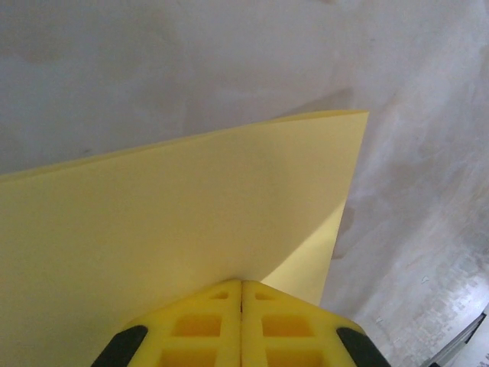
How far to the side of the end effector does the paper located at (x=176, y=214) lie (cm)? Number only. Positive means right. -1.5
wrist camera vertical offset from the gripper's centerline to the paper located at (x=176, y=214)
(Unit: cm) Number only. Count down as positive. -3.7
